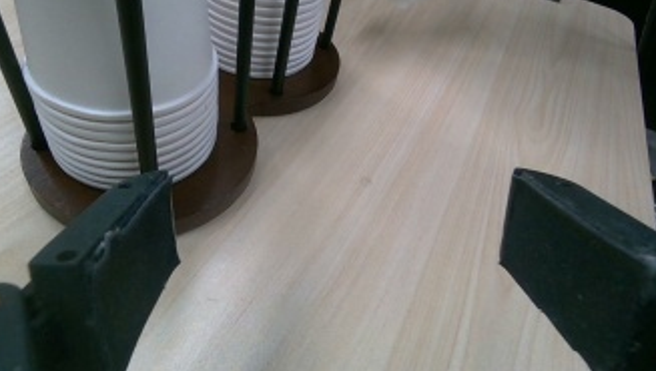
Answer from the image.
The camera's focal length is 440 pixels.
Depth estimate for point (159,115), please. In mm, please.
154 mm
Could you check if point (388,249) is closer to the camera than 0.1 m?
No
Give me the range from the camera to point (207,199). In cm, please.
18 cm
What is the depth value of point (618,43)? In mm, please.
422 mm
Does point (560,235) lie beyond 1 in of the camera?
Yes
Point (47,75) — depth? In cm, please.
14 cm
